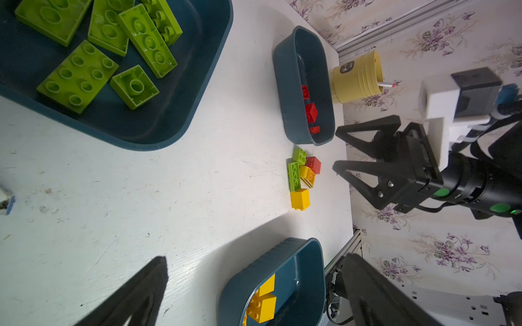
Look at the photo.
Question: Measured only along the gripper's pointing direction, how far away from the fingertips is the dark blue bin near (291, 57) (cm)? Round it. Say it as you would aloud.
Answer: Thirty-six centimetres

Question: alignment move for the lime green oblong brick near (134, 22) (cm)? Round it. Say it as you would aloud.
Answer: Left by thirteen centimetres / up by twelve centimetres

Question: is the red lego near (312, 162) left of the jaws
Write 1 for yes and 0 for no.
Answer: 0

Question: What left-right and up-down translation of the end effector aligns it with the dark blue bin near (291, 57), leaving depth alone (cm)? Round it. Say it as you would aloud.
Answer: Right by seven centimetres / up by ten centimetres

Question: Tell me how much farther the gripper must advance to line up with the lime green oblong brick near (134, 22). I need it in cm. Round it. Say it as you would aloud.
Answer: Eighteen centimetres

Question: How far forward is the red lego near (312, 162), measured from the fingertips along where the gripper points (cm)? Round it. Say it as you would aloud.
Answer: Thirty-six centimetres

